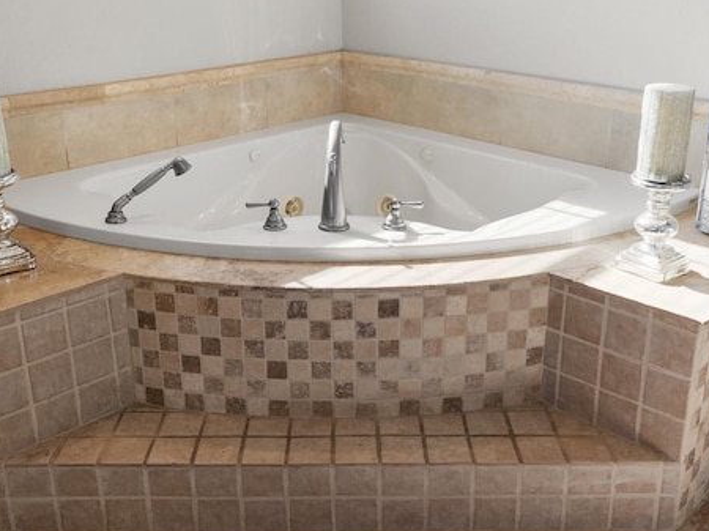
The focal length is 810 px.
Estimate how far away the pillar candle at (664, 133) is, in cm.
176.2
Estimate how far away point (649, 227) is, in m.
1.818
